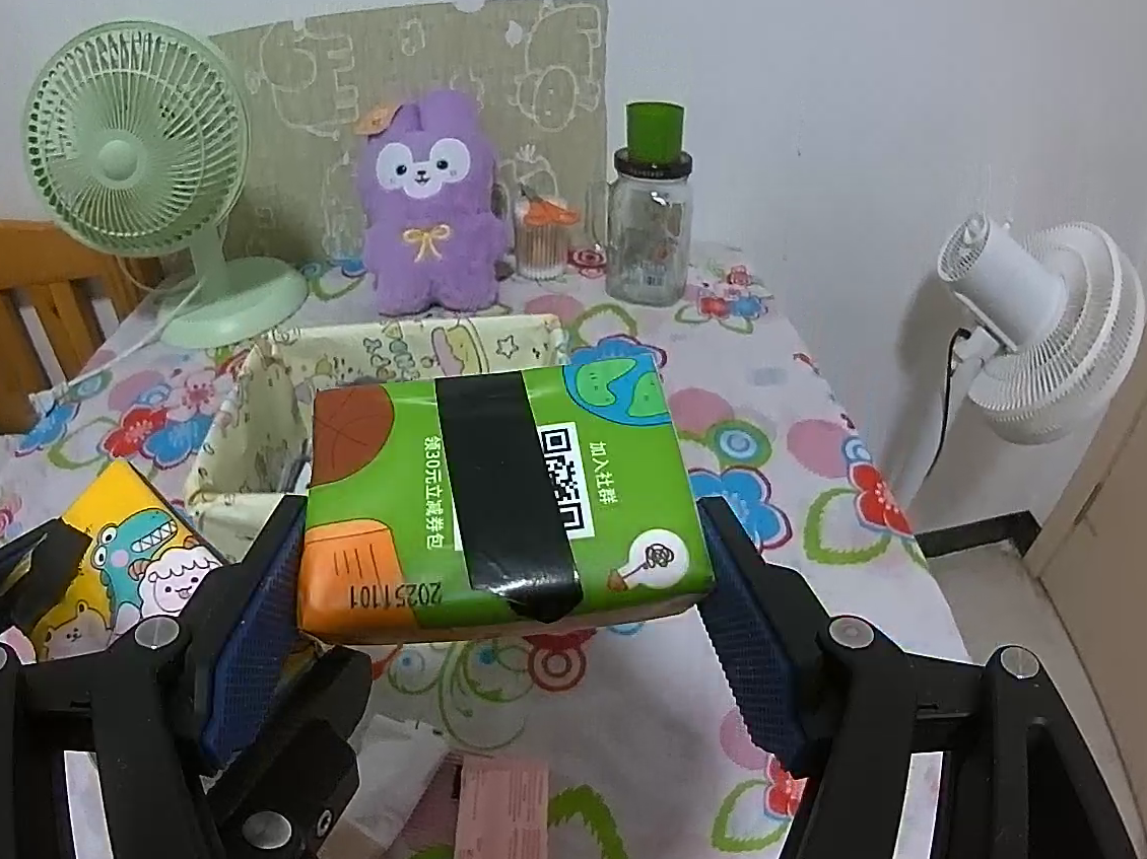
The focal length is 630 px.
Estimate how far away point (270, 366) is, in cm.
38.3
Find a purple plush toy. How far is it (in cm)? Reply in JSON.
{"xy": [426, 173], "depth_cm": 57.2}
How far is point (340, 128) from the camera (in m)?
0.639
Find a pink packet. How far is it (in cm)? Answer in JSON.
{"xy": [499, 856], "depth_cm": 19.8}
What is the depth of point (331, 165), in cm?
66.2
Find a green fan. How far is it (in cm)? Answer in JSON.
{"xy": [133, 119], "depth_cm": 40.6}
